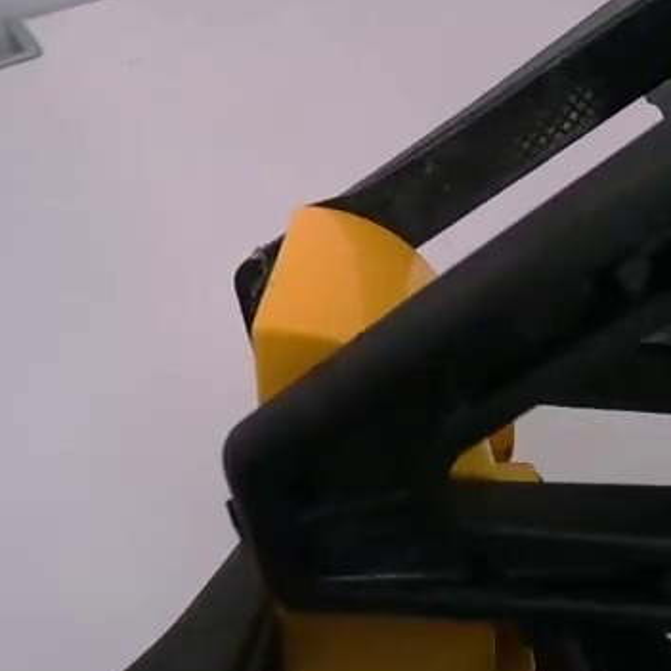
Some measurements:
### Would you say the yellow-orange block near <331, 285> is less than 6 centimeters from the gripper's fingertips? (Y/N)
Y

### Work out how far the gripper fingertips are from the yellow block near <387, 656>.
About 0.8 inches.

